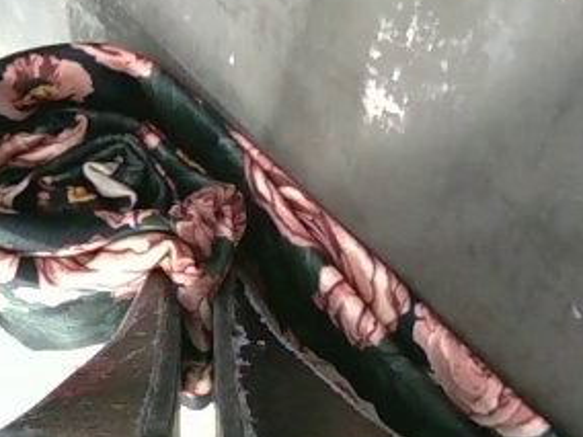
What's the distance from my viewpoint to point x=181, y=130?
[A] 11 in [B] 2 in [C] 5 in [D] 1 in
C
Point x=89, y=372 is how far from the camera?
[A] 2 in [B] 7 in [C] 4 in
C
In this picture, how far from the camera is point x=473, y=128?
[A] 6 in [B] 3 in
B
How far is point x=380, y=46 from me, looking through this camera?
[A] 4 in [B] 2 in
A
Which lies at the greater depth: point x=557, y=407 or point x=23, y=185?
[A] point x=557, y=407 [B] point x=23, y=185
B
